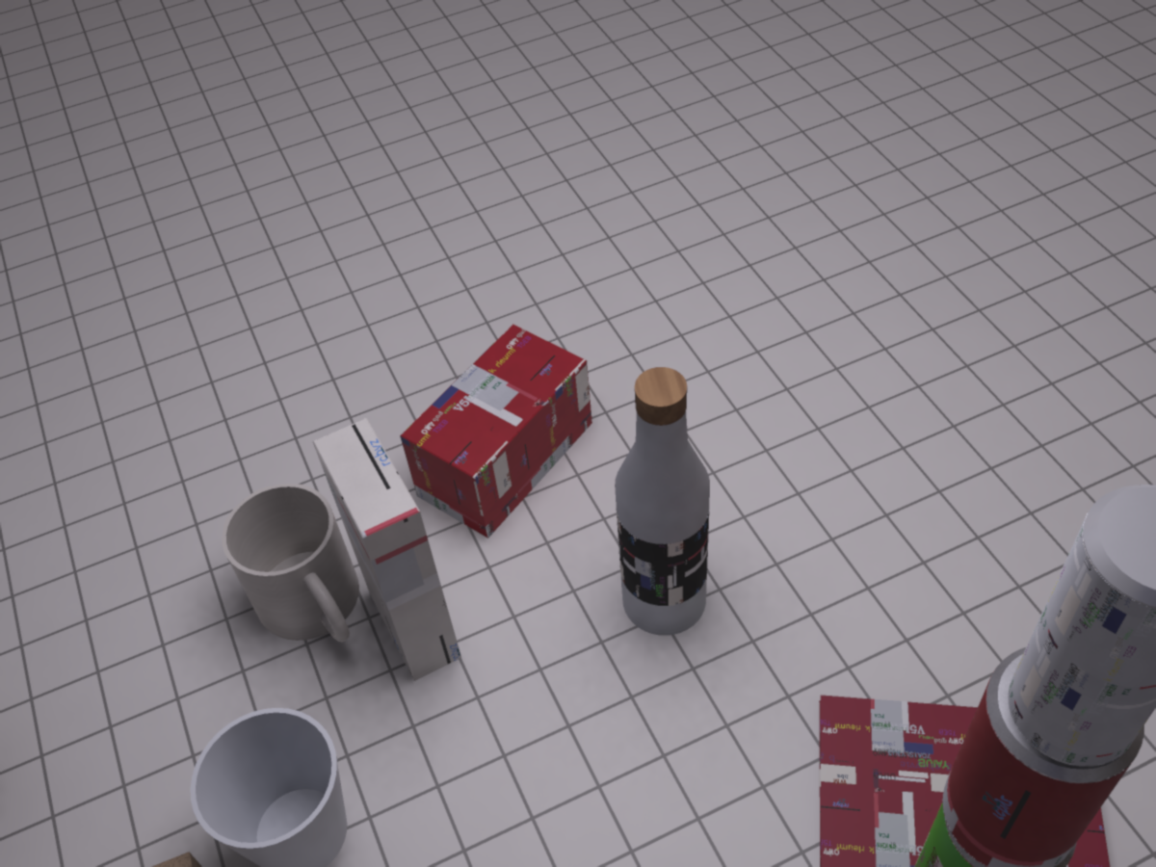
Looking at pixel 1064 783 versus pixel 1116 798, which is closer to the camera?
pixel 1064 783

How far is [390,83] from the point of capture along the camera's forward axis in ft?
4.22

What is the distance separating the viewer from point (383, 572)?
0.73m

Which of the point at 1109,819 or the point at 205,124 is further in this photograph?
the point at 205,124

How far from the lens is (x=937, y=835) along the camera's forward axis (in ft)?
2.10

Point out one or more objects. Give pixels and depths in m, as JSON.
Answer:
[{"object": "mug", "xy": [282, 543], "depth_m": 0.888}, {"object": "can", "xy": [1095, 639], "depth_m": 0.436}]

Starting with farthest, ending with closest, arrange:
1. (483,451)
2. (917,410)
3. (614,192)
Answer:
(614,192)
(917,410)
(483,451)

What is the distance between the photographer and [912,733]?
77.8cm

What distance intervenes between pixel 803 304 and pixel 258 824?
602 millimetres

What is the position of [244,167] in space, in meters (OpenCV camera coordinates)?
(-0.336, -0.268, 1.212)

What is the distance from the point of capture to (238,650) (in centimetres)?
85.9

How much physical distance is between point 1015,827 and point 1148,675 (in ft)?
0.49

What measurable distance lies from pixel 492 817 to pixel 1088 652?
0.44m

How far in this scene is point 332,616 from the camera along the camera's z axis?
2.617 ft

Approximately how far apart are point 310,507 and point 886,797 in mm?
434

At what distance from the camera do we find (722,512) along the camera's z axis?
0.91 m

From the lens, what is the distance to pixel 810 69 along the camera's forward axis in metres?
1.25

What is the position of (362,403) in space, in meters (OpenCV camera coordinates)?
(-0.179, -0.025, 1.001)
